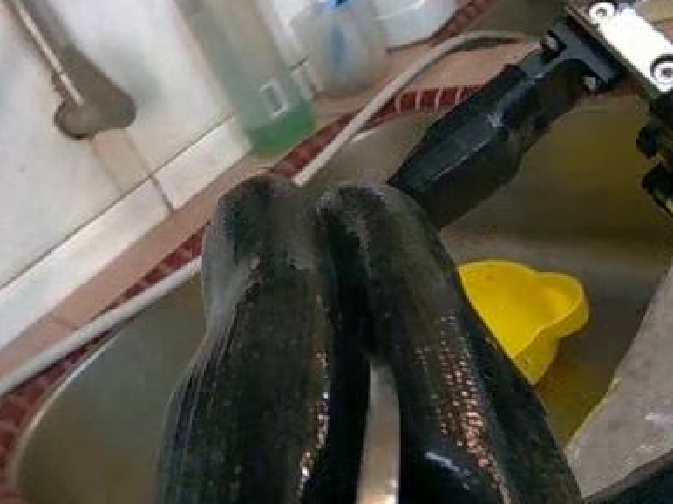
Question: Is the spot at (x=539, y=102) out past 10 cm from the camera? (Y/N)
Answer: Y.

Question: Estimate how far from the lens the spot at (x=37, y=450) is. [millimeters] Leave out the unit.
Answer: 392

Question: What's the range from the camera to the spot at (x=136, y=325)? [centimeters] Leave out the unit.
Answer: 45.4

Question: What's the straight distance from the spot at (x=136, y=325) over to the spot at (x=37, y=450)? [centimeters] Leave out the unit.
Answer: 9.7

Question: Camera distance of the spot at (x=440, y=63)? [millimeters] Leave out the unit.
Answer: 597

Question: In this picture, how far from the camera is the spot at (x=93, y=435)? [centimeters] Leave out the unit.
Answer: 42.8

